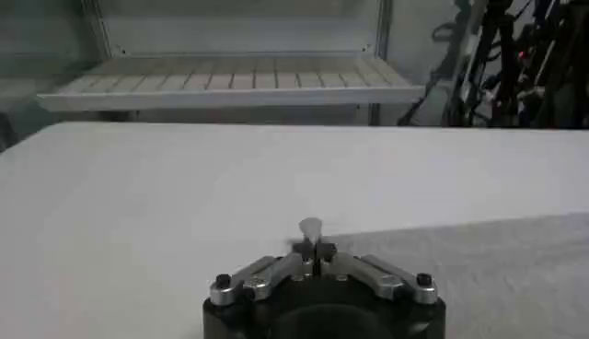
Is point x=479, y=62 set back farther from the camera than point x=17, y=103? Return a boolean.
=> True
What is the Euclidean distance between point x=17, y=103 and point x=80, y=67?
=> Point x=17, y=103 and point x=80, y=67 are 28 centimetres apart.
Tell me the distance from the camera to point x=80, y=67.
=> The photo places point x=80, y=67 at a depth of 87 centimetres.
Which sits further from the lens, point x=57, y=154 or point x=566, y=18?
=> For point x=566, y=18 versus point x=57, y=154, the deeper object is point x=566, y=18.
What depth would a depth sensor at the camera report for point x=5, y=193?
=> The camera's distance to point x=5, y=193 comes out to 28 centimetres.
